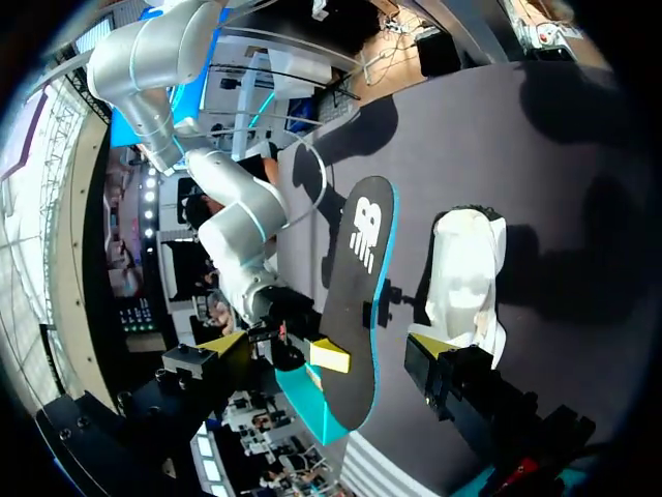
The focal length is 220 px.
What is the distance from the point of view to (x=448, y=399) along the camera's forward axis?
0.050 meters

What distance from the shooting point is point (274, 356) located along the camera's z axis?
0.891 feet

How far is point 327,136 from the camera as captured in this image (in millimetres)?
589

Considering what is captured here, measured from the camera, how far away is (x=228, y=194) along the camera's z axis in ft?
1.250

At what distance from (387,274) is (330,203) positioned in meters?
0.273

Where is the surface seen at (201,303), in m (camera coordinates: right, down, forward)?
(-3.256, 1.276, 4.800)

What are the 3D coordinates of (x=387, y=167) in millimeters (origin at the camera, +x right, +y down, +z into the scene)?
(121, -180, 419)

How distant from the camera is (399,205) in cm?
40.6

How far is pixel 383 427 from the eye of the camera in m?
0.460

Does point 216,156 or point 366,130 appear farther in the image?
point 366,130

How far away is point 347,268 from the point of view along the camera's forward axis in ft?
0.636

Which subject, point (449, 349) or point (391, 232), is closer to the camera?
point (449, 349)

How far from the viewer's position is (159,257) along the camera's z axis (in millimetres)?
4117

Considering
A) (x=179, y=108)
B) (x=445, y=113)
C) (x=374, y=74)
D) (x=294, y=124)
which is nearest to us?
(x=445, y=113)

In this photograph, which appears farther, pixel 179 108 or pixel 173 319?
pixel 173 319

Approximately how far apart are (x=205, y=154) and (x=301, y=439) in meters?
4.993

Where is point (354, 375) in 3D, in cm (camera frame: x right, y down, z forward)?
(2.4, 11.5, 18.3)

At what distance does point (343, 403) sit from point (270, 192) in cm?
35.8

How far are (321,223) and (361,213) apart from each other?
485 mm

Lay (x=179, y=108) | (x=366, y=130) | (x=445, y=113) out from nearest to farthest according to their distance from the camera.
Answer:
(x=445, y=113) < (x=366, y=130) < (x=179, y=108)

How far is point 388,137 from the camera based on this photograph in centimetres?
40.3

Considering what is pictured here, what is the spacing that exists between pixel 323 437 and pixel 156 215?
5573 mm

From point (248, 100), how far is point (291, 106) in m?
0.604
